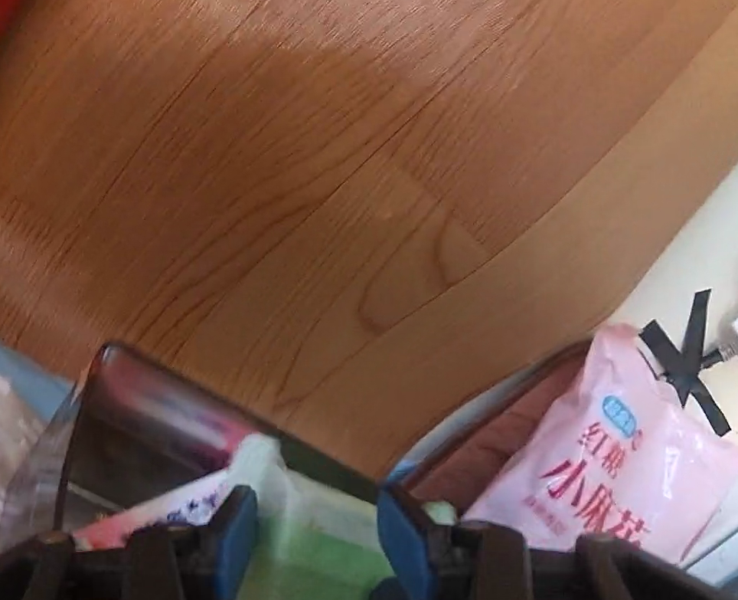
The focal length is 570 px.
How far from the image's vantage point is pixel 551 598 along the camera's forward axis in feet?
0.29

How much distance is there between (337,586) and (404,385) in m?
0.24

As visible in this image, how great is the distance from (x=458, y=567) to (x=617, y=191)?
0.27 m

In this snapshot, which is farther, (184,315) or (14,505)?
(184,315)

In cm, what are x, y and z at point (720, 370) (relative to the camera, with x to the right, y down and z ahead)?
(32.2, 5.4, 44.8)

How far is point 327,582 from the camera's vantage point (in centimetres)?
13.7

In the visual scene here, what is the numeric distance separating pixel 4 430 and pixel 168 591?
18.4cm

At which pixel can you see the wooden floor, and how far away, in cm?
[315,109], 25.9 cm

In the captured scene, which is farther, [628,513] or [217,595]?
[628,513]

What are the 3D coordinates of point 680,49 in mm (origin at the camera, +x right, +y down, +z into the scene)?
(179, -148, 270)

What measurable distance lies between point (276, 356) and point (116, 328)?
0.10 metres

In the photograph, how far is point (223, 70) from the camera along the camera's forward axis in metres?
0.24

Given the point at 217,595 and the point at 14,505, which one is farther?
the point at 14,505

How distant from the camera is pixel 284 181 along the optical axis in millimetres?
277

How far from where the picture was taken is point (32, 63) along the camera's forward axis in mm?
217

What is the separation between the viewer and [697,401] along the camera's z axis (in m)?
0.46

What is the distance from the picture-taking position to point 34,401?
0.23 metres

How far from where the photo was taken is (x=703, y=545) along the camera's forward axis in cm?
56.2
